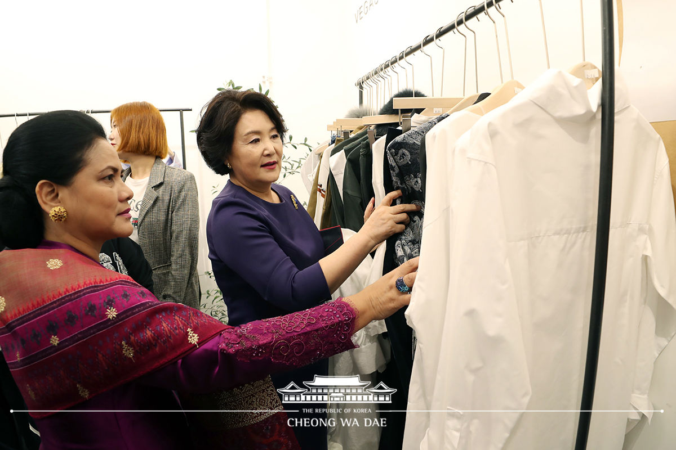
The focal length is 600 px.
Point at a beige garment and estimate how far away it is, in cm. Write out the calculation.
Pixel: (314, 190)
Edges: (310, 216), (321, 152)
Apparent span = √((321 - 310)² + (216 - 152)²) = 65 px
True span ≈ 25.4 cm
Distance = focal length · true span / apparent span = 600 · 25.4 / 65 = 234.5 cm
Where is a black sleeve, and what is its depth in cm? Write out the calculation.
Pixel: (129, 260)
Edges: (109, 240), (154, 293)
Apparent span = √((154 - 109)² + (293 - 240)²) = 70 px
True span ≈ 20.3 cm
Distance = focal length · true span / apparent span = 600 · 20.3 / 70 = 174.0 cm
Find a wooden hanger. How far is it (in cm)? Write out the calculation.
Pixel: (425, 102)
Edges: (392, 103), (462, 99)
Apparent span = √((462 - 392)² + (103 - 99)²) = 70 px
True span ≈ 18.8 cm
Distance = focal length · true span / apparent span = 600 · 18.8 / 70 = 161.1 cm
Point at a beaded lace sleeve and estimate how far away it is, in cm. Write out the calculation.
Pixel: (261, 349)
Edges: (144, 382), (355, 319)
Apparent span = √((355 - 144)² + (382 - 319)²) = 220 px
True span ≈ 43.3 cm
Distance = focal length · true span / apparent span = 600 · 43.3 / 220 = 118.1 cm
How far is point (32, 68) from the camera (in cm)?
324.1
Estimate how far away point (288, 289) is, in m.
1.41
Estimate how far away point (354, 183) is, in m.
1.72
